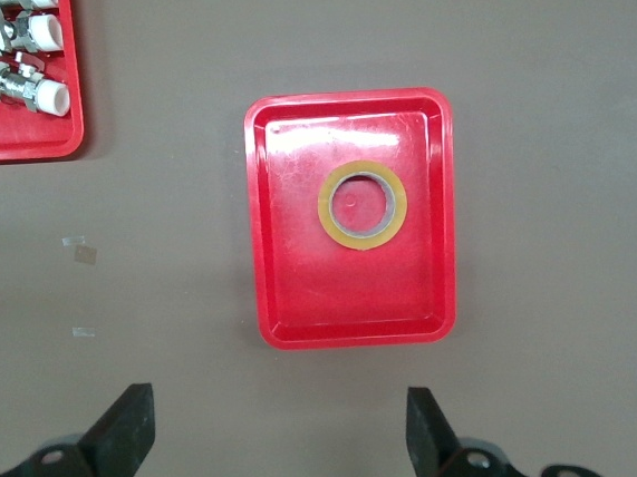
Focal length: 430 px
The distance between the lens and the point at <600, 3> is 561 millimeters.
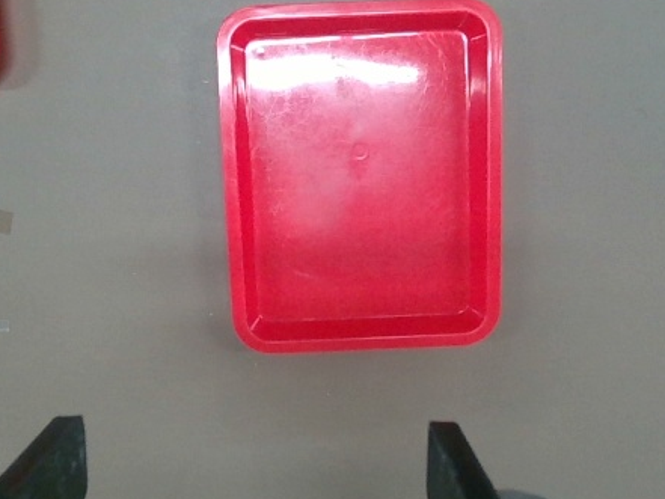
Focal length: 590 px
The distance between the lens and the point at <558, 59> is 572 millimeters.
